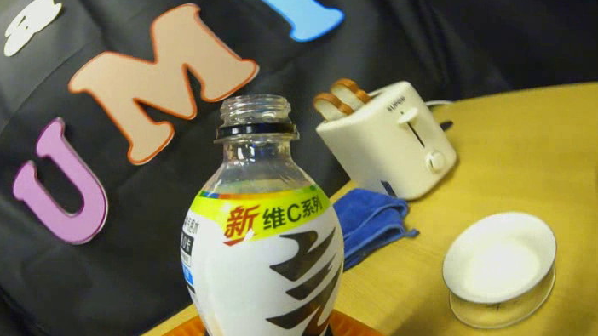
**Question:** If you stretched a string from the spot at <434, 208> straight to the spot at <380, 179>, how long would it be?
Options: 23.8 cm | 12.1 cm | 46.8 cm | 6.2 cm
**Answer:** 12.1 cm

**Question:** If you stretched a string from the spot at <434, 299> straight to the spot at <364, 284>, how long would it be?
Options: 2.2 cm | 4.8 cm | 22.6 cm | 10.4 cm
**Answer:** 10.4 cm

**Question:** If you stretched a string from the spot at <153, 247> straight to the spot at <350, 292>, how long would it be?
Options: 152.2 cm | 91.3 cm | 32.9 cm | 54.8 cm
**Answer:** 54.8 cm

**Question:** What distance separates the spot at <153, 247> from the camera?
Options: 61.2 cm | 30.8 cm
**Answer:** 61.2 cm

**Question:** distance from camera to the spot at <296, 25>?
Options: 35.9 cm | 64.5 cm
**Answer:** 64.5 cm

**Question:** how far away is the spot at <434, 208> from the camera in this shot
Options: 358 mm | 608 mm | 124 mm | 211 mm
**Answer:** 358 mm

